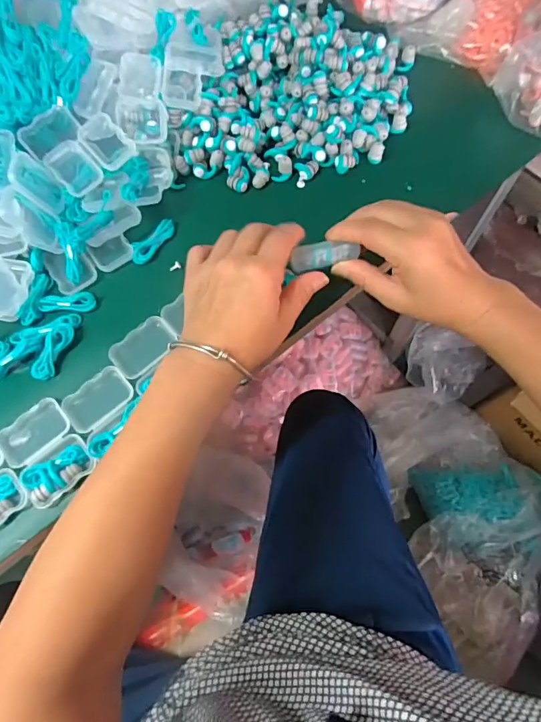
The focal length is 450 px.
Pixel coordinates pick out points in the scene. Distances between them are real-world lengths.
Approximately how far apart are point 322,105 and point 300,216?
11.1 centimetres

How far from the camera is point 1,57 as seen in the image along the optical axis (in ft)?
1.403

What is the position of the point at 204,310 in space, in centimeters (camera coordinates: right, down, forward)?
(-4.6, -3.5, 30.9)

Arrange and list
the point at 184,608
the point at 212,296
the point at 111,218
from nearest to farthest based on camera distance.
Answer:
the point at 212,296 → the point at 111,218 → the point at 184,608

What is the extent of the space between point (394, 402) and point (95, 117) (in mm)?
826

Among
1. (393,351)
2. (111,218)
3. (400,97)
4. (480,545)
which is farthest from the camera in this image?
(393,351)

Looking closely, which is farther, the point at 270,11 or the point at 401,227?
the point at 270,11

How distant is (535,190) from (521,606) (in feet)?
2.339

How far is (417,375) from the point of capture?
102.8cm

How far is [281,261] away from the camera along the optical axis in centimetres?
31.7

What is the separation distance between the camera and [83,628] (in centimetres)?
22.3

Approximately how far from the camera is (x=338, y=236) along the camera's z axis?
1.135 feet

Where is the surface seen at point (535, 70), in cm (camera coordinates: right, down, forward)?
(26.6, -29.1, 44.9)

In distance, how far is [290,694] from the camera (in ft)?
1.066

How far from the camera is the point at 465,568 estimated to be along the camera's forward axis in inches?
34.21

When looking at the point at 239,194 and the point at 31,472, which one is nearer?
the point at 31,472

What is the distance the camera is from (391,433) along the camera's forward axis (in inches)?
39.82

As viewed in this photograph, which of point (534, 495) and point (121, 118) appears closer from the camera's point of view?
point (121, 118)

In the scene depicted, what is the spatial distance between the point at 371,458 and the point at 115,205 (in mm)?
428

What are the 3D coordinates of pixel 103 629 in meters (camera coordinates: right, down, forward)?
(-0.085, 0.137, 0.228)

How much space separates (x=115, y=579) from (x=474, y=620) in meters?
0.881

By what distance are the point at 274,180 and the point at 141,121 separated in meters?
0.142

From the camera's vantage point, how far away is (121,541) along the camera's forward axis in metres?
0.245
